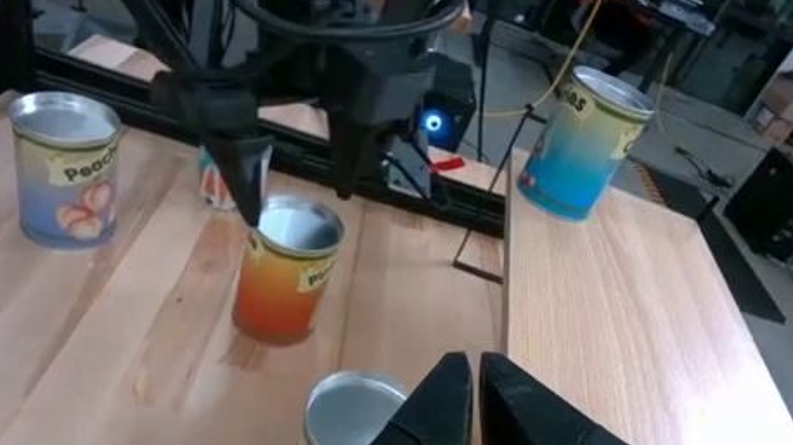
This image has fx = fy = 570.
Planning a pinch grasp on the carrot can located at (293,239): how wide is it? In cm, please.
5.9 cm.
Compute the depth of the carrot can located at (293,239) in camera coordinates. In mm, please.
393 mm.
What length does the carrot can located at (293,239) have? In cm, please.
11.3 cm.
